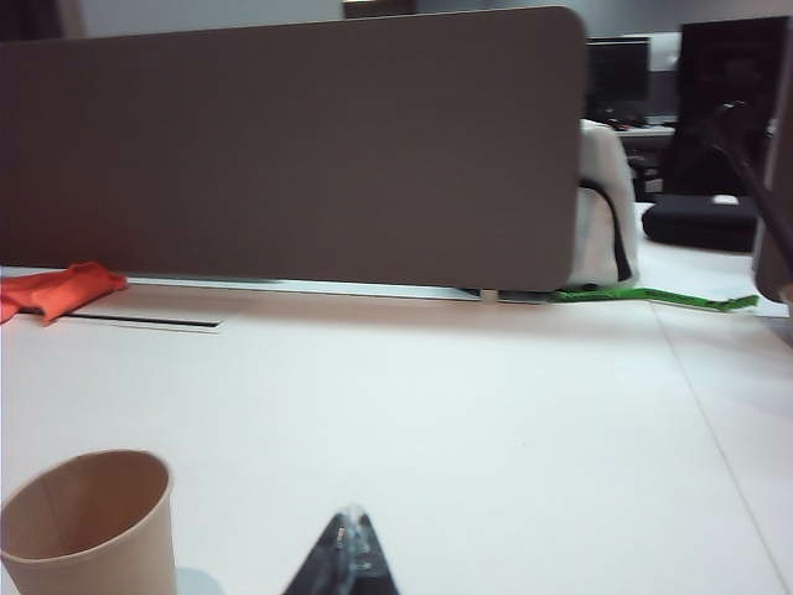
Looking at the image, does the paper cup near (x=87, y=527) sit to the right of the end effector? No
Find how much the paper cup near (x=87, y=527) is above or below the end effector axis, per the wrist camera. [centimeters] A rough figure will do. Down: 17 centimeters
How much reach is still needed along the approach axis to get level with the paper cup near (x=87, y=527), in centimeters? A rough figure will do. Approx. 12 centimeters
